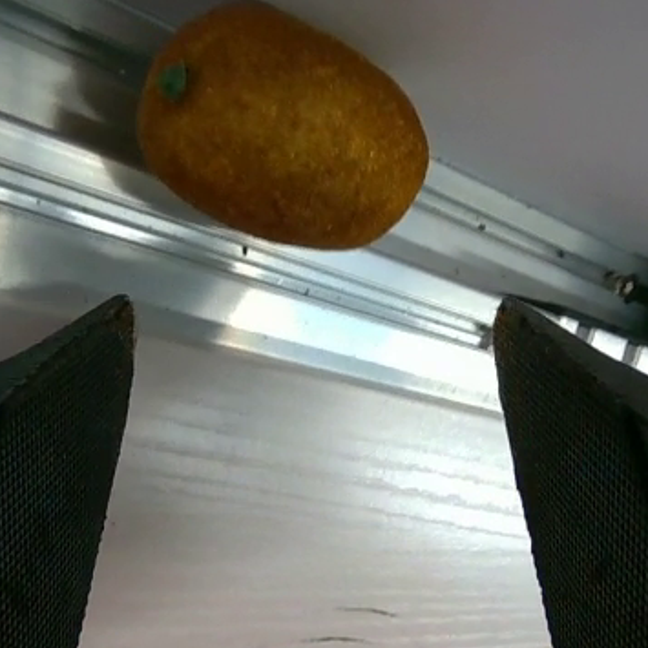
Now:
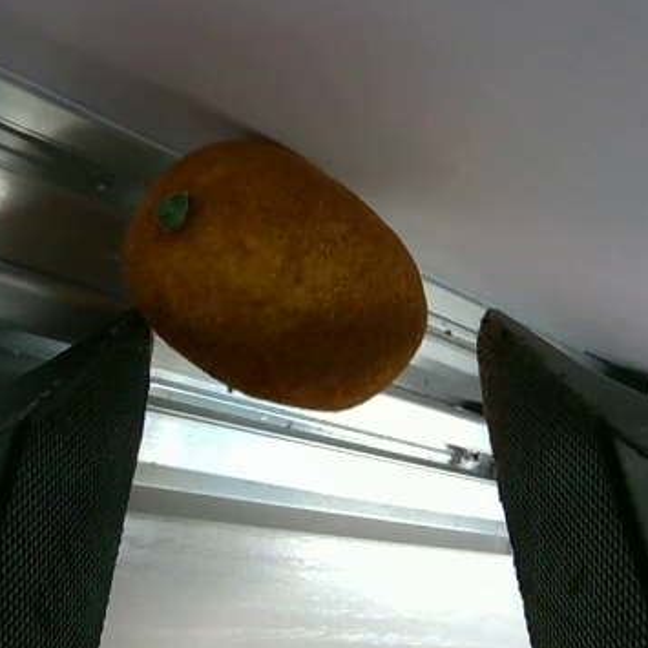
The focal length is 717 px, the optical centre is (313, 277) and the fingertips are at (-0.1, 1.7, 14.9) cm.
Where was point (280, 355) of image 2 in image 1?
[291, 197]
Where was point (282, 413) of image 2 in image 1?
[299, 272]
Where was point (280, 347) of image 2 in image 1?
[289, 189]
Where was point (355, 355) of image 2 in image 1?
[361, 187]
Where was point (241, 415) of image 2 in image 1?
[259, 277]
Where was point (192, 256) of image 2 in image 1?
[198, 119]
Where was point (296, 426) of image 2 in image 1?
[315, 291]
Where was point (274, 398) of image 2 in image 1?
[291, 240]
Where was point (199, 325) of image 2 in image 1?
[214, 178]
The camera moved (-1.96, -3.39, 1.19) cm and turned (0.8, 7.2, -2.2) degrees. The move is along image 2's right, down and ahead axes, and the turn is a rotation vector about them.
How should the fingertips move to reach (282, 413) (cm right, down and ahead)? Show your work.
In image 1: (299, 272)
Lens distortion: small
Corrected for the turn = (299, 272) rotated by (-0.8, -7.2, 2.2) degrees = (208, 280)
Disparity in y = 280 - 413 = -133 px
Pixels from centre = 280 - 277 = 3 px
Depth = (focal length × move down - pixels from centre × move ahead) / disparity = (717 × (-3.39) - 3 × 1.19) / (-133) = (-2430.63 - 3.57) / (-133) = -2434.2 / (-133) = 18.3 cm
Right of the camera = (x - centre x) × depth / focal length = (282 - 313) × 18.3 / 717 = -0.8 cm
Down from the camera = (y - centre y) × depth / focal length = (413 - 277) × 18.3 / 717 = 3.5 cm
Offset = (right, down, depth) - fingertips = (-0.8, 3.5, 18.3) - (-0.1, 1.7, 14.9) = (-0.7, 1.8, 3.4) cm
Is that point where the fingertips would close? no
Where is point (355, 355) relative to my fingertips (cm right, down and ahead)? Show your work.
In image 1: (361, 187)
Lens distortion: small
Corrected for the turn = (361, 187) rotated by (-0.8, -7.2, 2.2) degrees = (274, 197)
Disparity in y = 197 - 355 = -158 px
Pixels from centre = 197 - 277 = -80 px
Depth = (focal length × move down - pixels from centre × move ahead) / disparity = (717 × (-3.39) - (-80) × 1.19) / (-158) = (-2430.63 - (-95.2)) / (-158) = -2335.43 / (-158) = 14.8 cm
Right of the camera = (x - centre x) × depth / focal length = (355 - 313) × 14.8 / 717 = 0.9 cm
Down from the camera = (y - centre y) × depth / focal length = (355 - 277) × 14.8 / 717 = 1.6 cm
Offset = (right, down, depth) - fingertips = (0.9, 1.6, 14.8) - (-0.1, 1.7, 14.9) = (1.0, -0.1, -0.1) cm
Is that point where the fingertips would close? yes
